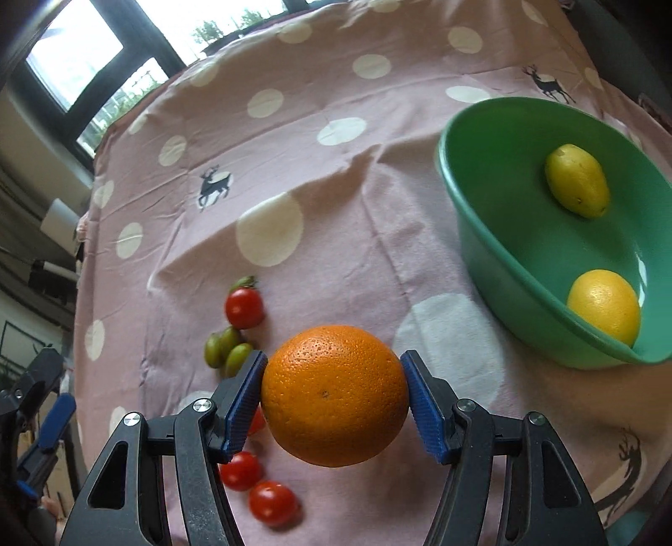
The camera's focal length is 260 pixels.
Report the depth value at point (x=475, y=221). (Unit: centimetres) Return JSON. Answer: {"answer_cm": 8.8}
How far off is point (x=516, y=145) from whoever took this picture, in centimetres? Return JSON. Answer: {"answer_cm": 14.3}
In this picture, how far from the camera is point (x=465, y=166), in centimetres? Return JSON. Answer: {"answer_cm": 14.0}
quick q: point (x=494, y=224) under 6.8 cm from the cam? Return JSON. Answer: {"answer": false}
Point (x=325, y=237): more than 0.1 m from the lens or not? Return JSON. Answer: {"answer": true}
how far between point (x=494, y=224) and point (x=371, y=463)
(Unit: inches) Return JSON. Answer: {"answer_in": 6.8}
